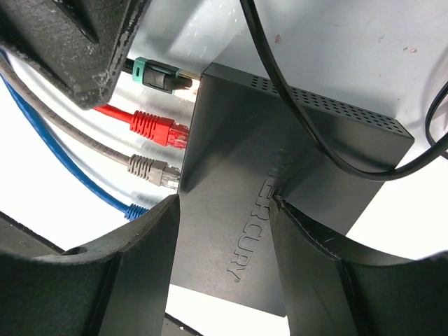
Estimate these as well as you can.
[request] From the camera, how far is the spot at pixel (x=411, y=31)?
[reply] Roughly 12.1 centimetres.
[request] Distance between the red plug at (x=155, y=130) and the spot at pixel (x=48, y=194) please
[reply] Close to 12.4 centimetres.
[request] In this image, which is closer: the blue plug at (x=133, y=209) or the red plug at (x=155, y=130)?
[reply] That would be the red plug.
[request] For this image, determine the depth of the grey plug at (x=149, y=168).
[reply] It's 16.4 centimetres away.
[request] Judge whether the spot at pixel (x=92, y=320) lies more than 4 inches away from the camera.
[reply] No
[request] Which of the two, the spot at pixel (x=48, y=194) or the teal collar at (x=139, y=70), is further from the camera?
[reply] The spot at pixel (x=48, y=194) is further away.
